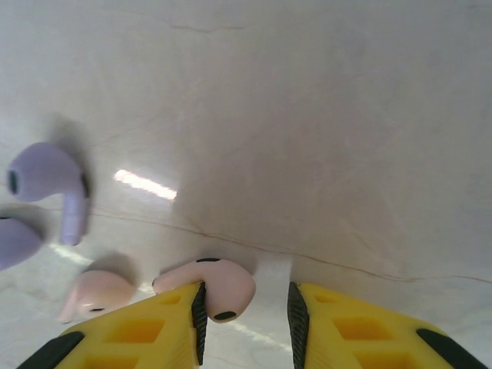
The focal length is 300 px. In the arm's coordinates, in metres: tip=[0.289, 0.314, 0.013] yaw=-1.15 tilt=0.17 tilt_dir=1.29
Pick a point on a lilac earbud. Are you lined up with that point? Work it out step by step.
Lilac earbud: at (19, 240)
Where the gripper would land: (247, 299)
Gap right in the image ≈ -0.069 m
Gap up in the image ≈ 0.019 m
Image right, in the arm's axes = (cos(yaw), sin(yaw)) = (cos(-1.15), sin(-1.15)) = (0.408, -0.913)
Image up, in the arm's axes = (-sin(yaw), cos(yaw)) = (0.913, 0.408)
Move = gap right × image right + gap up × image up = -0.069 × (0.408, -0.913) + 0.019 × (0.913, 0.408) = (-0.011, 0.071) m
Target = tip + move = (0.289, 0.314) + (-0.011, 0.071) = (0.278, 0.385) m
Distance to move = √((-0.011)² + 0.071²) = 0.072 m
Lined up (within 0.02 m)? 0.072 ≥ 0.02, so no
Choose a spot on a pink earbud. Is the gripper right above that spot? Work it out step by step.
Pink earbud: at (100, 292)
Where the gripper would land: (247, 299)
Gap right in the image ≈ -0.045 m
Gap up in the image ≈ 0.003 m
Image right, in the arm's axes = (cos(yaw), sin(yaw)) = (cos(-1.15), sin(-1.15)) = (0.408, -0.913)
Image up, in the arm's axes = (-sin(yaw), cos(yaw)) = (0.913, 0.408)
Move = gap right × image right + gap up × image up = -0.045 × (0.408, -0.913) + 0.003 × (0.913, 0.408) = (-0.016, 0.042) m
Target = tip + move = (0.289, 0.314) + (-0.016, 0.042) = (0.273, 0.356) m
Distance to move = √((-0.016)² + 0.042²) = 0.045 m
Lined up (within 0.02 m)? 0.045 ≥ 0.02, so no
